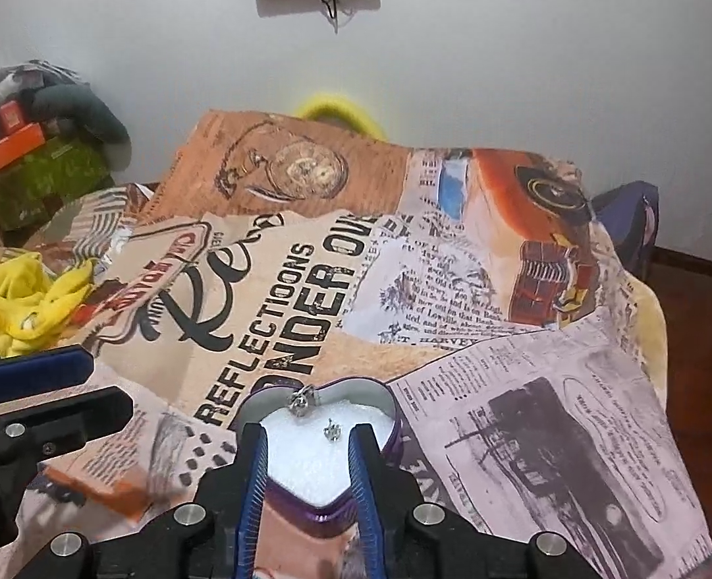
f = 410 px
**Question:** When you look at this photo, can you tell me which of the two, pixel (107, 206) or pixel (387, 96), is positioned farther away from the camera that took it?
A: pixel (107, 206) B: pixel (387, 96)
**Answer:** B

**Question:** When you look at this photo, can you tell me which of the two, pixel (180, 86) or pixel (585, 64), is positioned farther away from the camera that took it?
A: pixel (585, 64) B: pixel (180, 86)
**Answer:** B

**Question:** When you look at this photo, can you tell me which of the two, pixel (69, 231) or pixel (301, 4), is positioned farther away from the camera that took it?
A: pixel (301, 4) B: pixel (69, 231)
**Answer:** A

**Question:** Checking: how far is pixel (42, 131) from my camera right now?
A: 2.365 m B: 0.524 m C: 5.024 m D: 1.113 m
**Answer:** D

